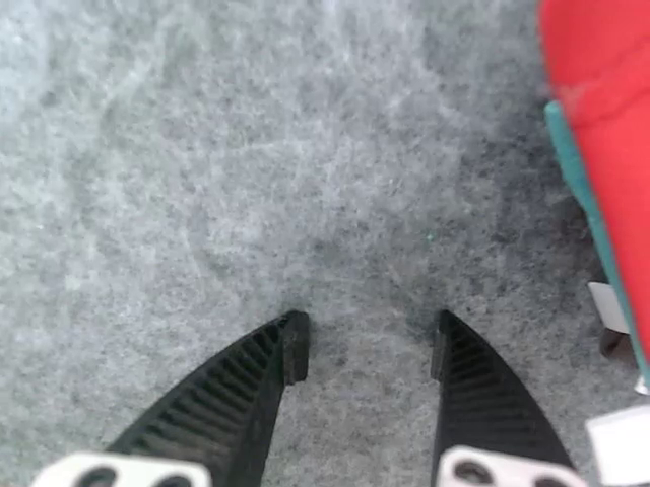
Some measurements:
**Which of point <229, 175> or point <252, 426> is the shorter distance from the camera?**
Point <252, 426>

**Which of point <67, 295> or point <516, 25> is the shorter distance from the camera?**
Point <516, 25>

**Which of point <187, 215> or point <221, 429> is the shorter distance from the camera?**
Point <221, 429>

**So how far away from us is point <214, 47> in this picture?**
134 millimeters

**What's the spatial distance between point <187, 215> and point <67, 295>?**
52 millimeters

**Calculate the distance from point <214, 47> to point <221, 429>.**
104 millimeters

